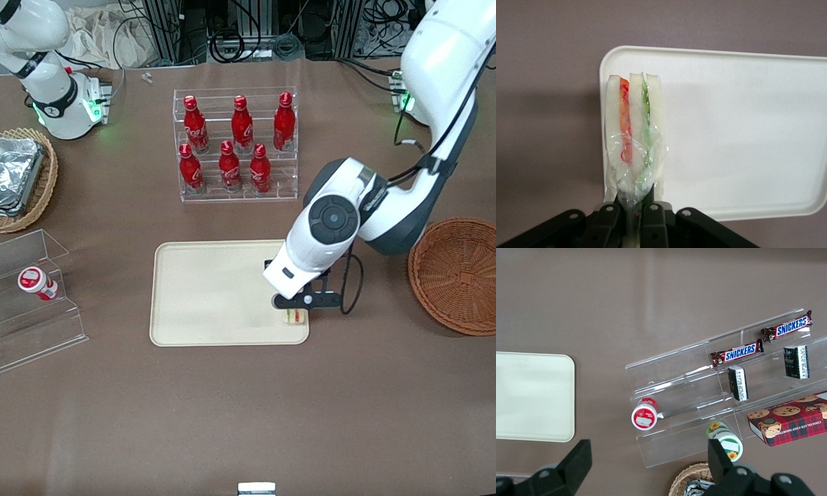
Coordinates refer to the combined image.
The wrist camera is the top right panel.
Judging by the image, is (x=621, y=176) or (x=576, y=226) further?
(x=621, y=176)

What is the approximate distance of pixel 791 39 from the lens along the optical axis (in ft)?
0.93

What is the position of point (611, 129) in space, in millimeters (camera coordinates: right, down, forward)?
(-34, 4, 139)

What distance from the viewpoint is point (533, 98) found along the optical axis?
261 millimetres

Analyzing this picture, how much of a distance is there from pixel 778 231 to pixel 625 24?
43.5 cm

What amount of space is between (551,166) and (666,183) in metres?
0.17

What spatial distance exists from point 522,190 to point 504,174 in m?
0.03

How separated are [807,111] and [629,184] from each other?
31.9 cm

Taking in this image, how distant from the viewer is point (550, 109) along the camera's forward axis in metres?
0.27

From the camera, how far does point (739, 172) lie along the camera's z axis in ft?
1.07

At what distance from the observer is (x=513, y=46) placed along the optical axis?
0.24 meters

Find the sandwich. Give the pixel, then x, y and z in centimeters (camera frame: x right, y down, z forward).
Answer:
(635,129), at (-1.8, 0.4, 14.1)

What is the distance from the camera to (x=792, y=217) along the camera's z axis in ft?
1.20

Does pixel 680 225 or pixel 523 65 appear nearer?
pixel 680 225

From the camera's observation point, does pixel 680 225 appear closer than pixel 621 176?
Yes

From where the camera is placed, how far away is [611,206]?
11.8 cm

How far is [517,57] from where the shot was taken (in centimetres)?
24.7

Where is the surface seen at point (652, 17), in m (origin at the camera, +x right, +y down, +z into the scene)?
(-0.011, -0.134, 0.255)
